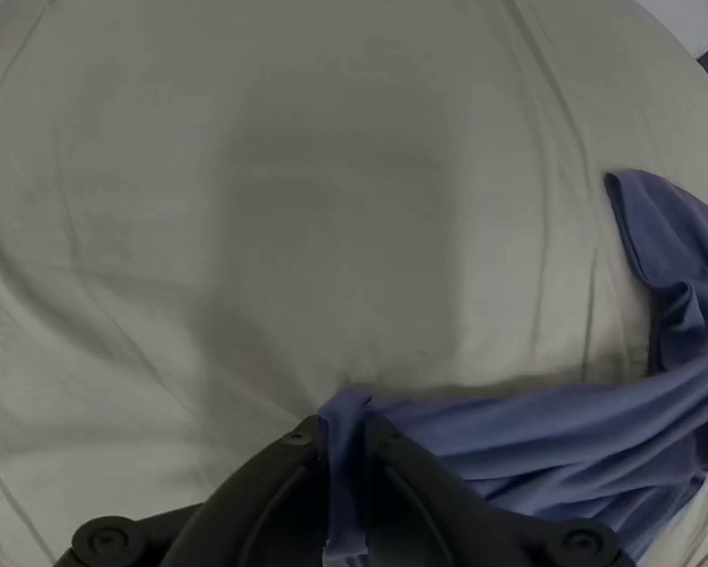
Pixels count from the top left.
farther of pixel (495, 90) and pixel (392, 350) = pixel (495, 90)
pixel (263, 123) range from camera = 12 cm
viewer distance to pixel (255, 20) = 13 cm
depth at pixel (372, 178) = 12 cm
pixel (327, 68) camera distance = 13 cm
viewer distance to pixel (303, 229) = 12 cm
